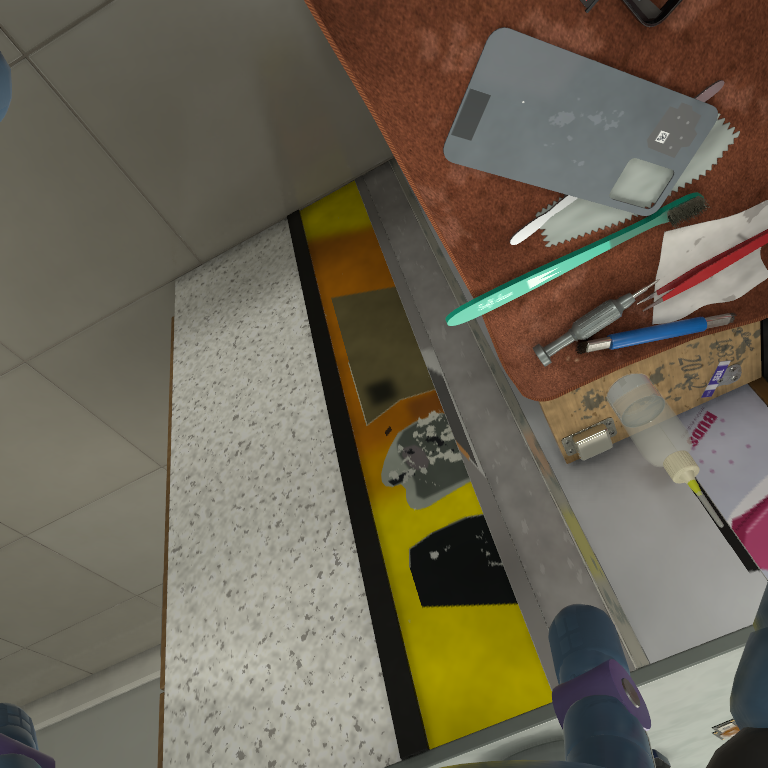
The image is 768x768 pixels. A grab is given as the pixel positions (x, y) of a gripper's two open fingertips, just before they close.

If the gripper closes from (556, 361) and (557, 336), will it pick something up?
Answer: No

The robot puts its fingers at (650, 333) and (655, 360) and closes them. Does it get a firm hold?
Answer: No

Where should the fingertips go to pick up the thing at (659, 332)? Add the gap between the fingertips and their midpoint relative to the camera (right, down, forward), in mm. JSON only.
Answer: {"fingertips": [[650, 343], [658, 312]], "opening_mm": 31, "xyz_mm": [212, -44, 512]}

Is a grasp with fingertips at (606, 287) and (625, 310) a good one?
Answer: Yes

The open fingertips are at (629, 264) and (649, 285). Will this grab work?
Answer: No

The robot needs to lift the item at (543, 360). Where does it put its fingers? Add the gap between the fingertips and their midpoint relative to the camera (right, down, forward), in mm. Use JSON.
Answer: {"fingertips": [[559, 302], [578, 353]], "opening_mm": 60, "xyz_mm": [140, -41, 491]}

